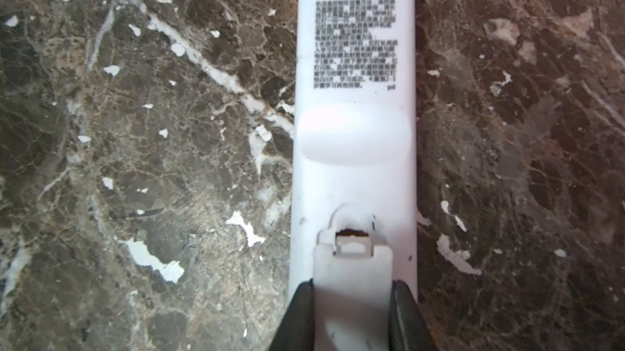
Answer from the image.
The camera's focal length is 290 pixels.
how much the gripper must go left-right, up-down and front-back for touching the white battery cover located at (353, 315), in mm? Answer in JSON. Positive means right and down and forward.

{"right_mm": 2, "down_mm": 3, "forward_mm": -3}

